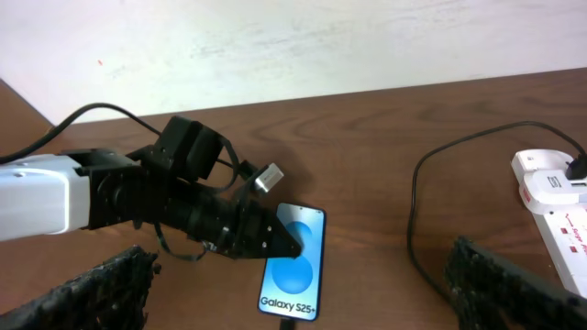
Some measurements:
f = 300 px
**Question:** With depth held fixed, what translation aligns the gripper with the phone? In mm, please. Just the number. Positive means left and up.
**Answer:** 0, -235

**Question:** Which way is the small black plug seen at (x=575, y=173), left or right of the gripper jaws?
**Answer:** right

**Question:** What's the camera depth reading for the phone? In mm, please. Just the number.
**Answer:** 400

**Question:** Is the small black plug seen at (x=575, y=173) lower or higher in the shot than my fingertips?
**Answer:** higher

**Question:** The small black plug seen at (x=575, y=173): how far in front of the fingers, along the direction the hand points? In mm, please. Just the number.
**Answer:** 225

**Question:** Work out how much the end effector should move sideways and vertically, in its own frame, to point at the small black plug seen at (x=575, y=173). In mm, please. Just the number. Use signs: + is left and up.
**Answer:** -316, -75

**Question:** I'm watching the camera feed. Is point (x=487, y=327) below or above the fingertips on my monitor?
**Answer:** below

